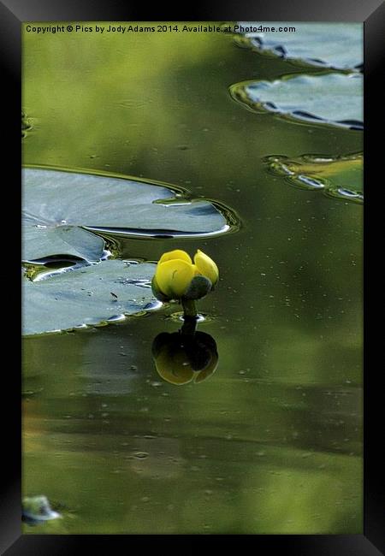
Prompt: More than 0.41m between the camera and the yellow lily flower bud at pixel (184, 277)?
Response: Yes.

